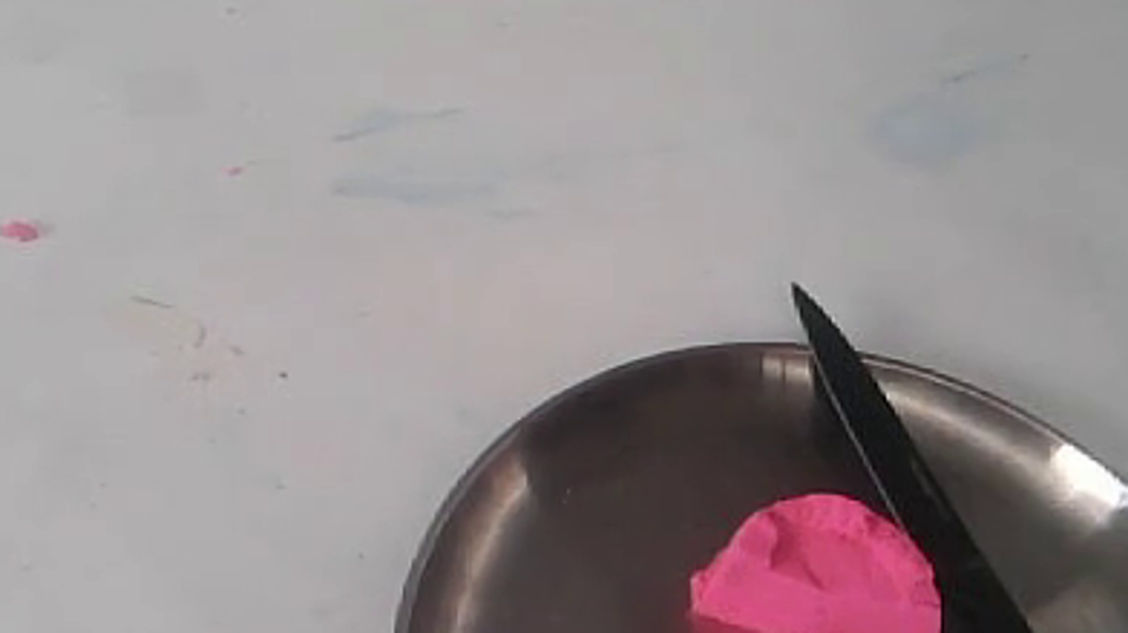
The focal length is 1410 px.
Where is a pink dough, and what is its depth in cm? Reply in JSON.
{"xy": [824, 585], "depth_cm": 42.6}
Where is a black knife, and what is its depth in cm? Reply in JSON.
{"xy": [982, 611], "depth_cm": 41.9}
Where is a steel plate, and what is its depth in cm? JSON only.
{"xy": [551, 525], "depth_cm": 46.0}
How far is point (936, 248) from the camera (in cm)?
56.6
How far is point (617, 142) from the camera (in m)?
0.602
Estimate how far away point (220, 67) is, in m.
0.620
